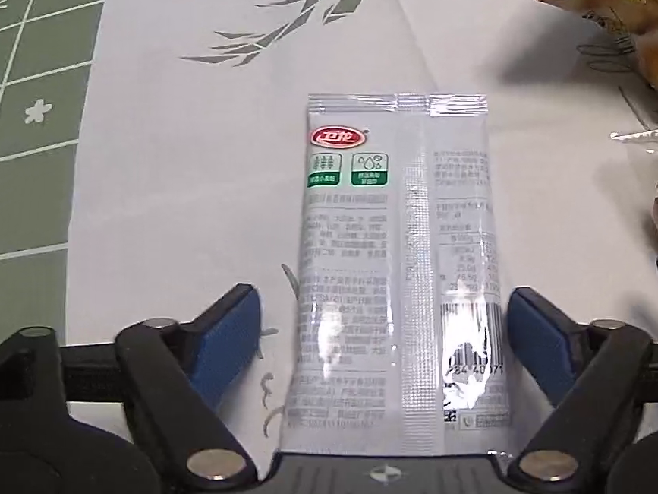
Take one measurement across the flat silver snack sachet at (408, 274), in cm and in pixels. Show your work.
Real span ≈ 5.7 cm
Edges: (297, 274), (499, 274)
Span in pixels = 499 − 297 = 202 px
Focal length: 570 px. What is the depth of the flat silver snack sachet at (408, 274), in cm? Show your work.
Depth = focal length × real span / span in pixels = 570 × 5.7 / 202 = 16.1 cm
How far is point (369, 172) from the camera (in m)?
0.177
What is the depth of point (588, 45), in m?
0.230
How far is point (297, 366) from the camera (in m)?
0.143
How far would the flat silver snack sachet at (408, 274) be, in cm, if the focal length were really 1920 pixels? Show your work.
Depth = focal length × real span / span in pixels = 1920 × 5.7 / 202 = 54.2 cm
